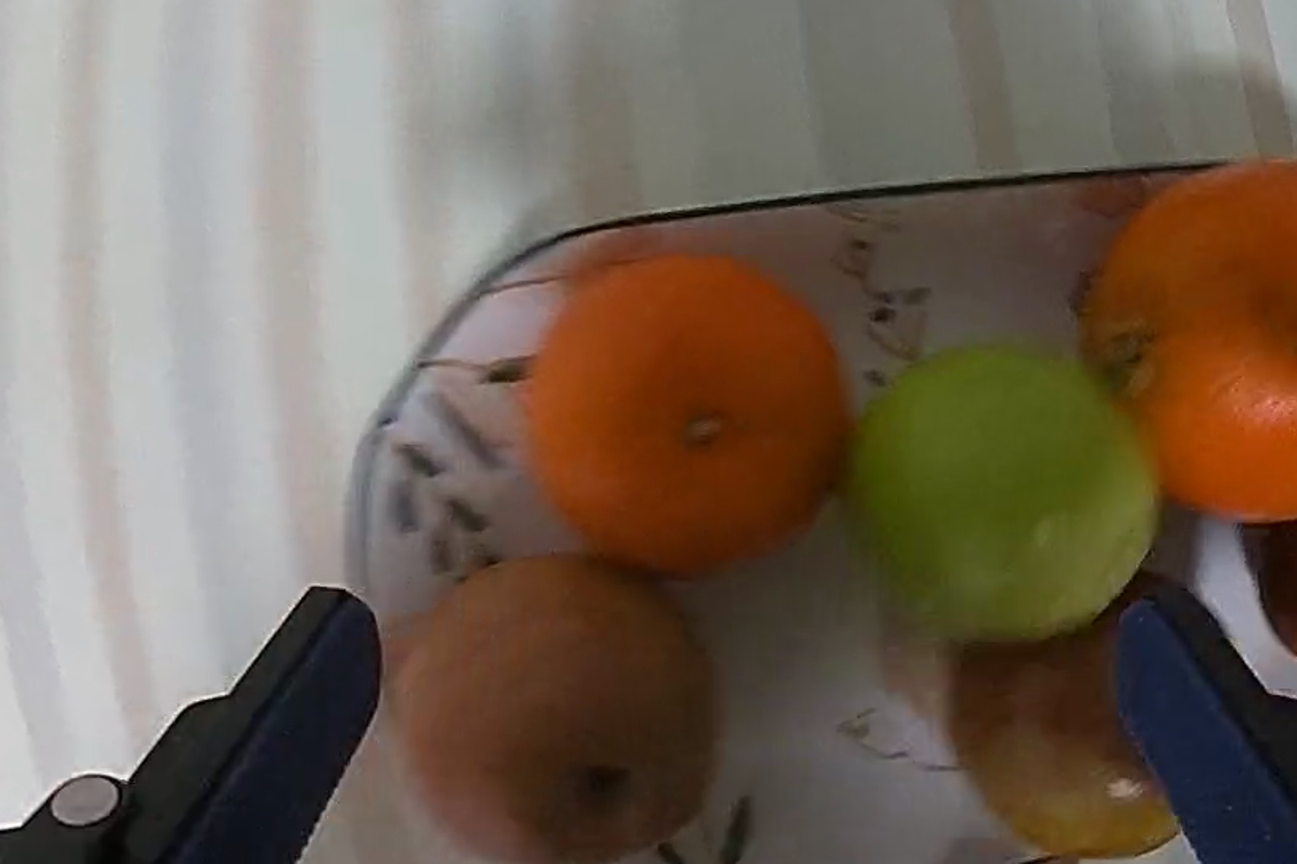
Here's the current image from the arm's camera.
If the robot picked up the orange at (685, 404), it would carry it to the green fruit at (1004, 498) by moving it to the right in the frame.
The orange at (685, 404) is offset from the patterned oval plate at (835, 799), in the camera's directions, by 0.032 m to the left, 0.101 m up and 0.044 m back.
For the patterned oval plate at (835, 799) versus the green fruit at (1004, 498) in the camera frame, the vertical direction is down.
